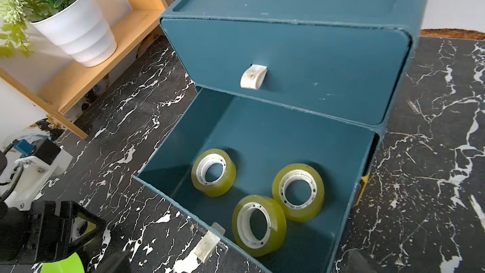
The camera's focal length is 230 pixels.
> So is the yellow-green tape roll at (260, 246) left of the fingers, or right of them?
right
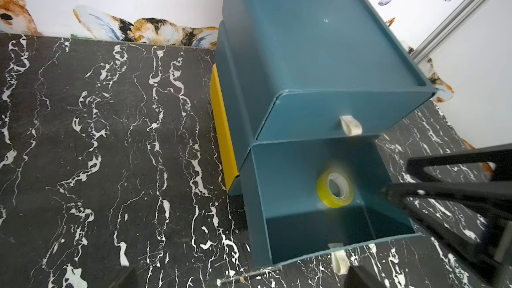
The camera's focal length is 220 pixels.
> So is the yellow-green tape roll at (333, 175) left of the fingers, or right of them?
right
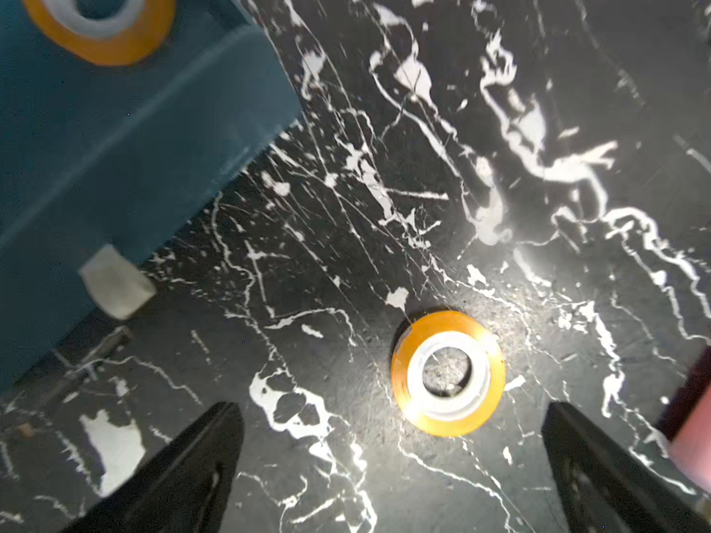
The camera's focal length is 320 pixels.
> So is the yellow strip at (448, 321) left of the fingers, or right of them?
right
